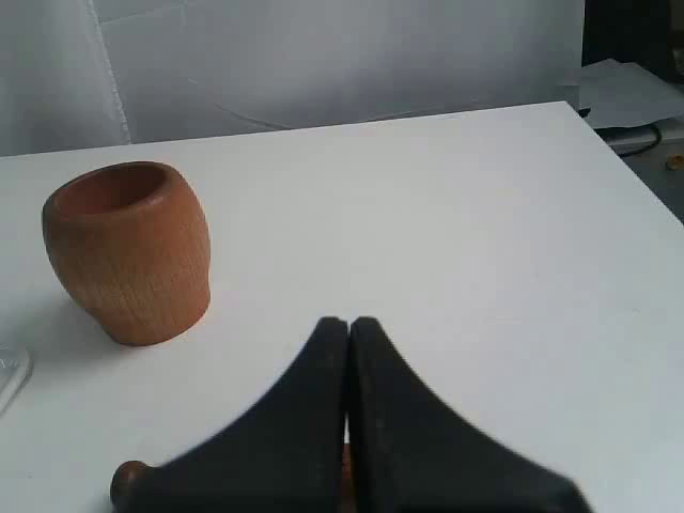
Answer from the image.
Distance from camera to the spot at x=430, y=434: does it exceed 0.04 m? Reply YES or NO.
YES
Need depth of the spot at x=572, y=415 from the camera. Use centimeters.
About 30.7 cm from the camera.
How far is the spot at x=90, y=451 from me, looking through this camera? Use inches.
Roughly 12.6 in.
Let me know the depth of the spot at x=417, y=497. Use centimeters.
Its depth is about 5.1 cm.
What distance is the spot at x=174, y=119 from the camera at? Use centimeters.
Approximately 79.3 cm.
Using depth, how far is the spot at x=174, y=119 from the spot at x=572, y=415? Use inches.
Approximately 26.7 in.
